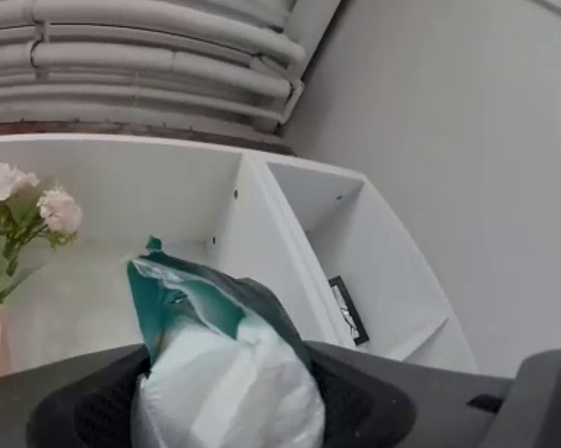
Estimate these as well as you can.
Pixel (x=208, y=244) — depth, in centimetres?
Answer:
42 cm
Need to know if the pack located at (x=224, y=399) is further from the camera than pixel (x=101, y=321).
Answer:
No
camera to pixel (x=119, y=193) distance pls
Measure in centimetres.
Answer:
26 cm
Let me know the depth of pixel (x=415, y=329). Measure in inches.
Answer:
15 in
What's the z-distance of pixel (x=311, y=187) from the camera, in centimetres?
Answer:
42 cm
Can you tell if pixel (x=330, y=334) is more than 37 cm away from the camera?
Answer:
No
